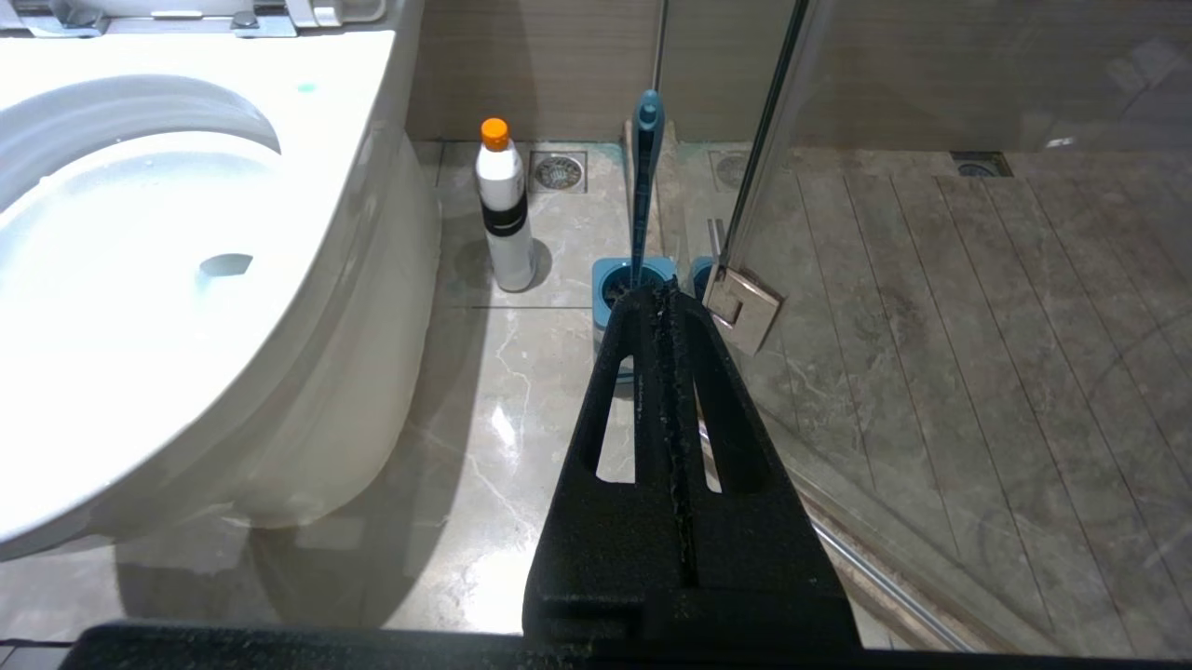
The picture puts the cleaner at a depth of 0.667 meters.
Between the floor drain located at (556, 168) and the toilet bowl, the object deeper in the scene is the floor drain.
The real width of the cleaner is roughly 0.054 meters.
